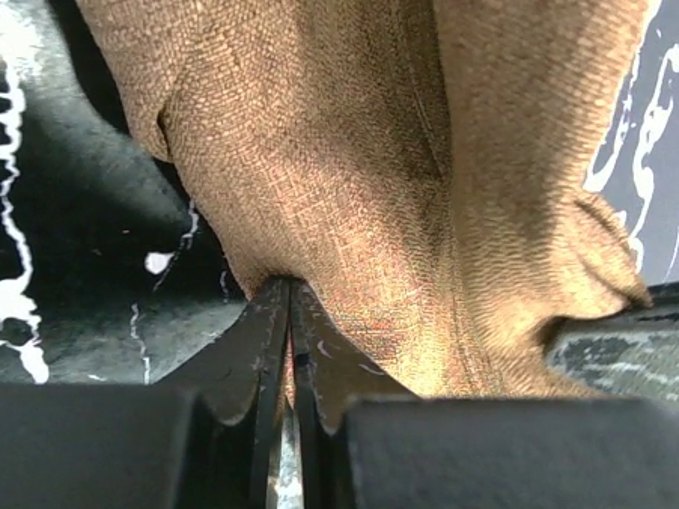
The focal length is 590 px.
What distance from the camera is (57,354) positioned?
0.122 meters

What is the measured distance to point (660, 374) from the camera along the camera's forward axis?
0.123m

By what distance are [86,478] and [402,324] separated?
12.3 cm

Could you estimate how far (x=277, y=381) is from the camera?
0.305 ft

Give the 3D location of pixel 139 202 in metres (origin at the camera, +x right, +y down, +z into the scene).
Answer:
(-0.042, -0.011, 0.121)

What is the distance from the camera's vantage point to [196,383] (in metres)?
0.082

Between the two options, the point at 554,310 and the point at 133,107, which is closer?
the point at 133,107

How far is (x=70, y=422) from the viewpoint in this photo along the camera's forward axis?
32 millimetres

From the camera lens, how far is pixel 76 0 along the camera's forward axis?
0.307 feet

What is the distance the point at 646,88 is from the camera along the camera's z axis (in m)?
0.246

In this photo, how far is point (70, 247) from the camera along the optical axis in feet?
0.377

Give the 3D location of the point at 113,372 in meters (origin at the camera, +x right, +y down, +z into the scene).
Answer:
(-0.052, 0.027, 0.132)

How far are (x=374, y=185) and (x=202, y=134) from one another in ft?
0.134

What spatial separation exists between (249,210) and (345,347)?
40mm

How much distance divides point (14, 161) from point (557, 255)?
3.99 inches

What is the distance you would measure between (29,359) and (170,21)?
0.074 meters

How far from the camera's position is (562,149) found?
0.099 meters

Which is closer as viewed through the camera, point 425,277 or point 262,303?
point 262,303

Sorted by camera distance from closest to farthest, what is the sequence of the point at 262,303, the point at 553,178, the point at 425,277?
the point at 553,178 < the point at 262,303 < the point at 425,277

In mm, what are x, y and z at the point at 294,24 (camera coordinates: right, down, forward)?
(-9, -46, 114)

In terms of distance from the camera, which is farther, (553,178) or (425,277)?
(425,277)

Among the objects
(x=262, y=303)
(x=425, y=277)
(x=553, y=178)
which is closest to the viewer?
(x=553, y=178)
